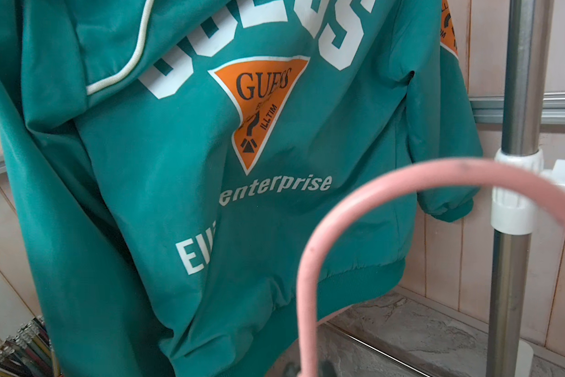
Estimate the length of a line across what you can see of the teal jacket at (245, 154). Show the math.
Real span: about 41.1 cm
Opposite edges: (18, 215), (467, 96)
Span in pixels = sqrt((467 - 18)^2 + (215 - 96)^2) = 465 px
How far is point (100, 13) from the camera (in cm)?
19.0
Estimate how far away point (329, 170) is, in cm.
31.1
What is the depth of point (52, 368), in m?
0.522
